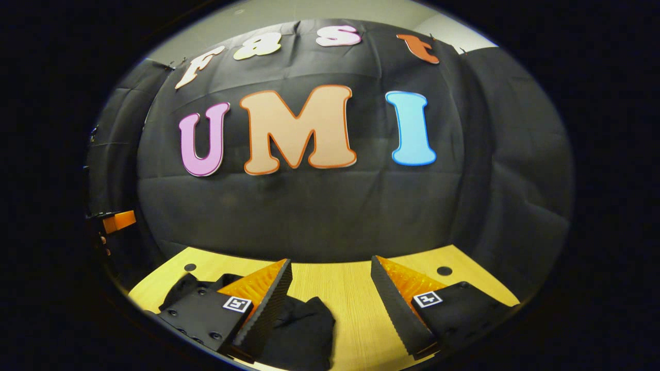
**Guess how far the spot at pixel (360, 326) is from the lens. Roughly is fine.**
10 inches

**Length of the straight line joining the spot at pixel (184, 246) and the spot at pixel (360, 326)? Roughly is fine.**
30 inches

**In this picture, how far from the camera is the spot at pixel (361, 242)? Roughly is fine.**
22 inches

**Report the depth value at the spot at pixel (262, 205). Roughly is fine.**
21 inches

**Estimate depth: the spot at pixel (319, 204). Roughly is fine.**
21 inches

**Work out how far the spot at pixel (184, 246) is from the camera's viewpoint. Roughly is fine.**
21 inches

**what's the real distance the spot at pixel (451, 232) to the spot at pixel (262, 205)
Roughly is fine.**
30 inches

